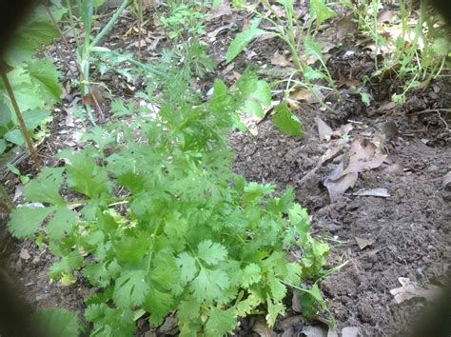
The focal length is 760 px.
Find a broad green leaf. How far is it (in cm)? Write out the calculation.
Position in the image: (29, 41)
Endpoints: (6, 61), (51, 23)
Size in pixels = sqrt((51 - 6)**2 + (61 - 23)**2) = 59 px
Real size ~ 7.6 cm
Depth = focal length * real size / size in pixels = 760 * 7.6 / 59 = 97.9 cm
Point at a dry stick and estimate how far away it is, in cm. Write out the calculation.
Position in the image: (74, 60)
Endpoints: (46, 6), (104, 118)
Size in pixels = sqrt((104 - 46)**2 + (118 - 6)**2) = 126 px
Real size ~ 24.7 cm
Depth = focal length * real size / size in pixels = 760 * 24.7 / 126 = 149.0 cm
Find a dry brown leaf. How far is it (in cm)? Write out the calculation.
Position in the image: (412, 291)
Endpoints: (391, 289), (440, 293)
Size in pixels = sqrt((440 - 391)**2 + (293 - 289)**2) = 49 px
Real size ~ 7.4 cm
Depth = focal length * real size / size in pixels = 760 * 7.4 / 49 = 114.8 cm
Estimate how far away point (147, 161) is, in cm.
94.7
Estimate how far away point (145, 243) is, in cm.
97.0
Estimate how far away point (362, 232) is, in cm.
128.0
